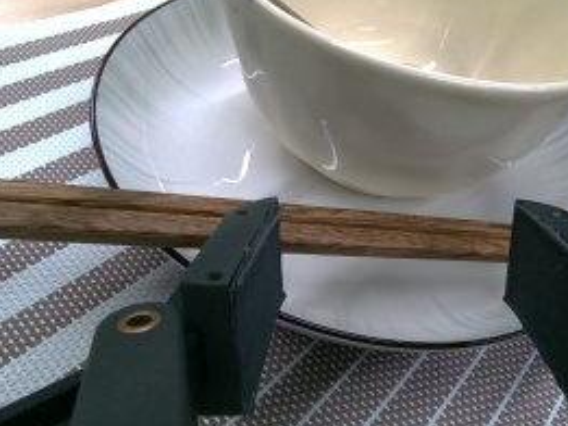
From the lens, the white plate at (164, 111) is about 6.7 in away.
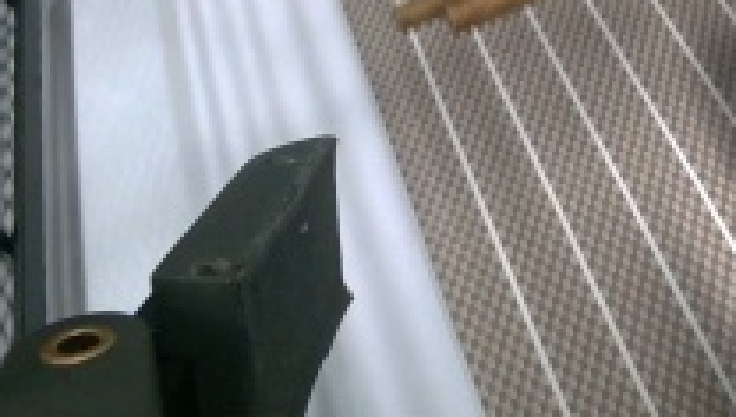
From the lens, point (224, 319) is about 2.9 in away.
